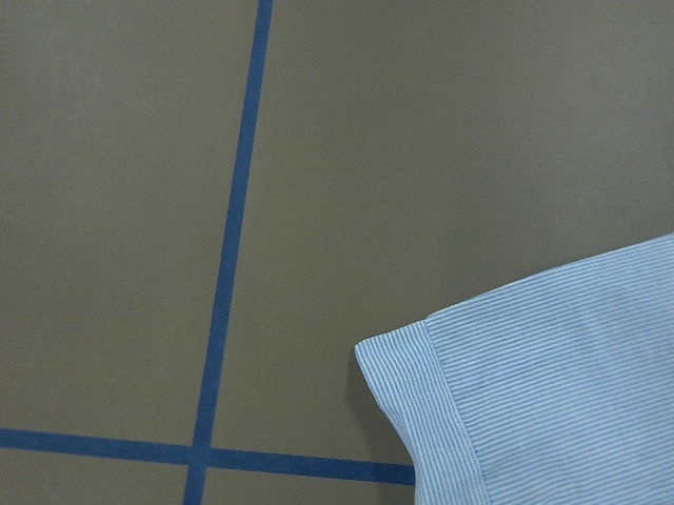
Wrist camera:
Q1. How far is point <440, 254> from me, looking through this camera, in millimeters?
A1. Approximately 297 mm.

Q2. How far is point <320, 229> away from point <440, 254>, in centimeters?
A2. Approximately 7.4 cm.

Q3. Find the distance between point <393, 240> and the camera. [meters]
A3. Approximately 0.298 m.

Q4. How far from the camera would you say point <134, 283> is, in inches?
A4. Approximately 11.3 in.

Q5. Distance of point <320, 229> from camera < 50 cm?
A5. Yep.

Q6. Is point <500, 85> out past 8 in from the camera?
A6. Yep.

